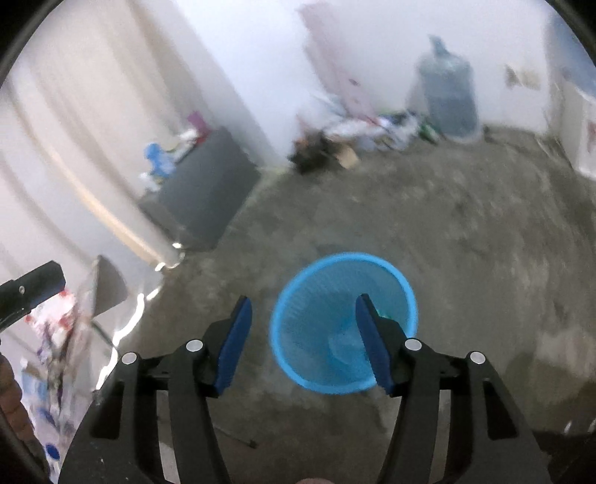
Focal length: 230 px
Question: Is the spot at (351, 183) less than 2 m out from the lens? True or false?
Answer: true

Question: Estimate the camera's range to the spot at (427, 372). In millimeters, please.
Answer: 58 mm

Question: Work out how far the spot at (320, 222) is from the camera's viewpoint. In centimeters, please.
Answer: 83.0 cm

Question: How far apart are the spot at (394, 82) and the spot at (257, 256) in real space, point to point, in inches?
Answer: 42.9 in

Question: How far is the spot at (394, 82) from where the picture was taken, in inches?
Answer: 35.2 in

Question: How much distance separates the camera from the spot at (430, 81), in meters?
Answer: 0.676 m

